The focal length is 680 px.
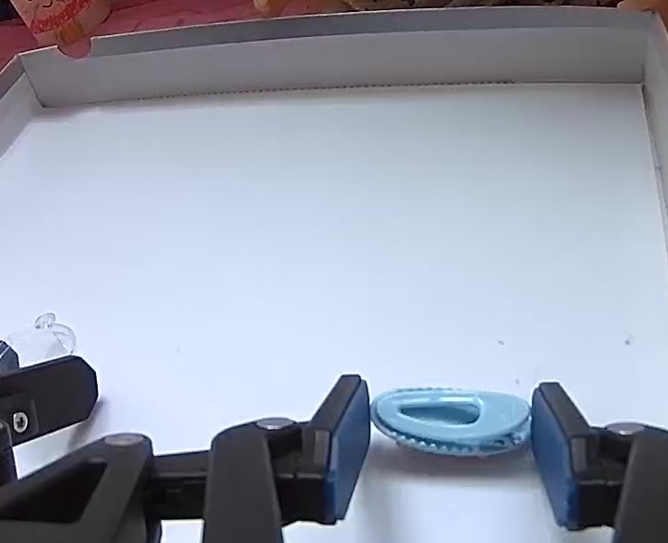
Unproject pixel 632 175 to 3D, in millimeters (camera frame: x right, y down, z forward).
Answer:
(101, -32, 219)

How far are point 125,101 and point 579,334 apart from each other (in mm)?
238

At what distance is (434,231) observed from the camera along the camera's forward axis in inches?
8.75

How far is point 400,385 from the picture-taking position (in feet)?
0.62

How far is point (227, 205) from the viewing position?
253mm

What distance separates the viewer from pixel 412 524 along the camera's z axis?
6.40 inches

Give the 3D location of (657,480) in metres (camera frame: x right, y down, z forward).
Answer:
(0.039, 0.026, 0.076)

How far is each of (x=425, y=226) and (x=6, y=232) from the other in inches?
6.95

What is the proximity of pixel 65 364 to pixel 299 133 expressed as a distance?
0.449 ft

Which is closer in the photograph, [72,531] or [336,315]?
[72,531]

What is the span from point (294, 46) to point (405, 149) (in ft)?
0.23

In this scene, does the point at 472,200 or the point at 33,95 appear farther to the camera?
the point at 33,95

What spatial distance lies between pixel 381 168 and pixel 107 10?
261mm

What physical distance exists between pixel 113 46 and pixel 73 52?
0.03 meters

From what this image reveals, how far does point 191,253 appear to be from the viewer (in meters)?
0.24

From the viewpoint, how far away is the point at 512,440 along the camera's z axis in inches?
6.16

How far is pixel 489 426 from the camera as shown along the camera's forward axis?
0.15 metres

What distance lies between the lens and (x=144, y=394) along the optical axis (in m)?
0.20

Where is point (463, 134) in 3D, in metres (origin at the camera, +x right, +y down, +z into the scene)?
(0.047, -0.051, 0.250)

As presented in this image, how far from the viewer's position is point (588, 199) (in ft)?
0.71

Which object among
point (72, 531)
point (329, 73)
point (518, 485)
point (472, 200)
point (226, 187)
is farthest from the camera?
point (329, 73)

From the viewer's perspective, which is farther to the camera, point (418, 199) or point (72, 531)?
point (418, 199)

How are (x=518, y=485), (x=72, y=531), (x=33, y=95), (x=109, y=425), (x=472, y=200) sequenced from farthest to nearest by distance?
(x=33, y=95) → (x=472, y=200) → (x=109, y=425) → (x=518, y=485) → (x=72, y=531)
